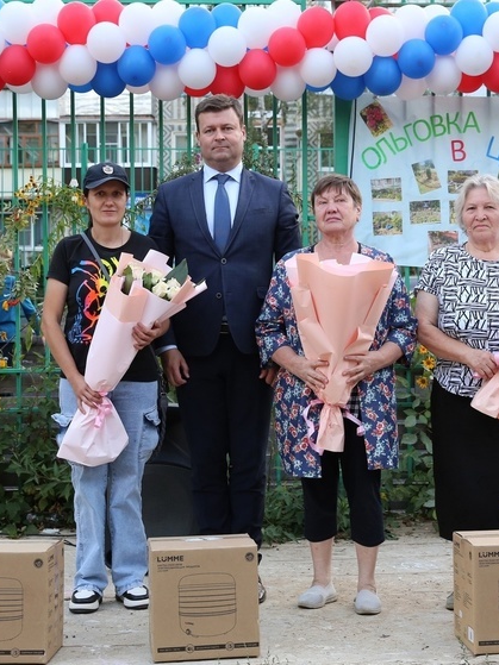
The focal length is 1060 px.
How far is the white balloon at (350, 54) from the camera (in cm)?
505.9
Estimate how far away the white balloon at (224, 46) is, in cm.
498.0
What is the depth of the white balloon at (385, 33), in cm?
505.1
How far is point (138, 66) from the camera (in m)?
5.027
